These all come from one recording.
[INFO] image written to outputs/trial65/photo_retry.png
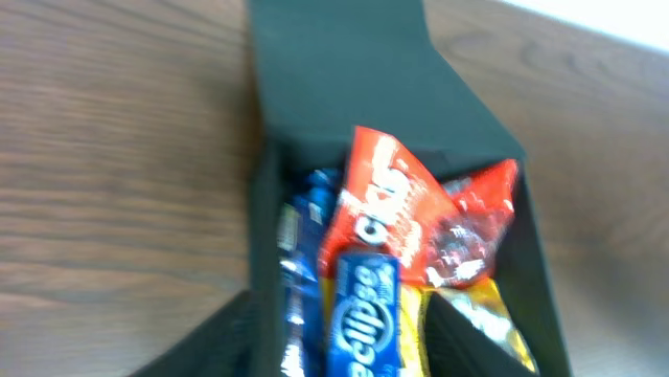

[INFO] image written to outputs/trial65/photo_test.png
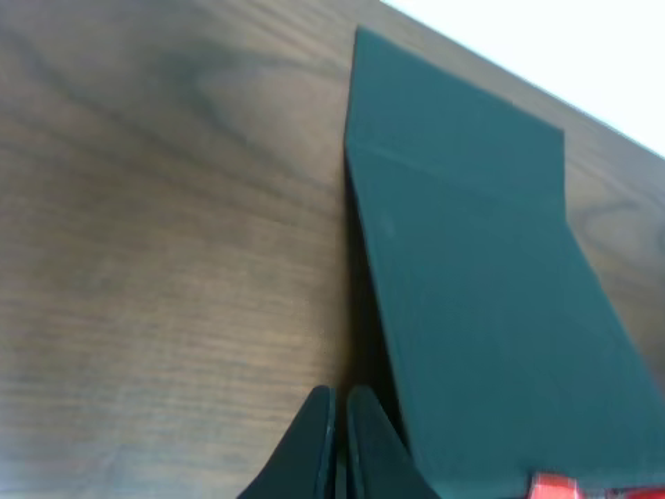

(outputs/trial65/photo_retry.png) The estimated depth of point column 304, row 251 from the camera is 189 mm.
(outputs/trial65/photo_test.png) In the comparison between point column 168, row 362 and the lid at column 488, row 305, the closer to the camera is point column 168, row 362.
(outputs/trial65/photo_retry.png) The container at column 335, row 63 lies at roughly 289 mm from the camera.
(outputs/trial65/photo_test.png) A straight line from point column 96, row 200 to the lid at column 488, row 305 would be 192 mm long.
